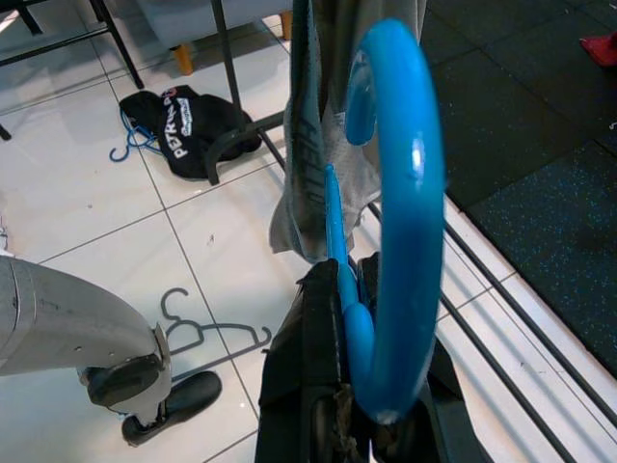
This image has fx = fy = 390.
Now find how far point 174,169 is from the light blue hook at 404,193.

40 in

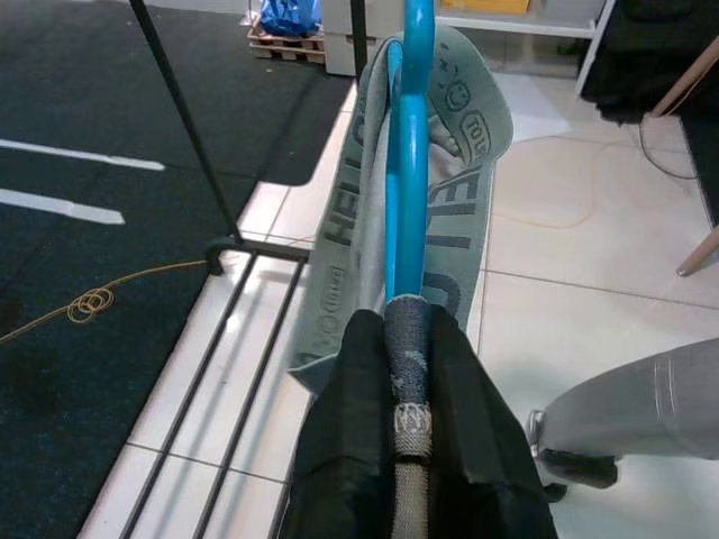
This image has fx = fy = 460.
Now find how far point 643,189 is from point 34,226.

63 in

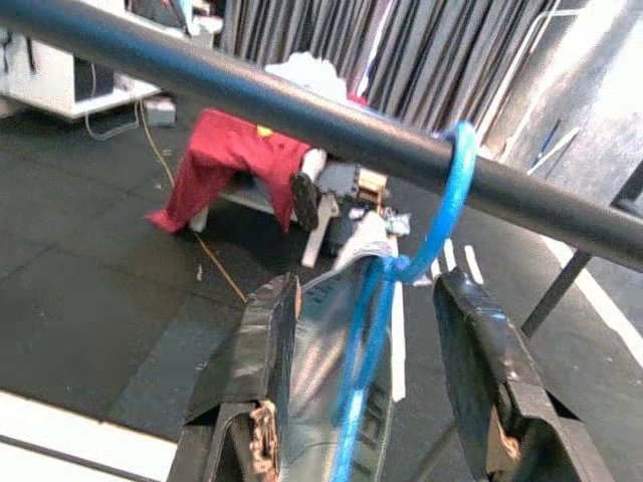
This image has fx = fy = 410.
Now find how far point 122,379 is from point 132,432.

5 in

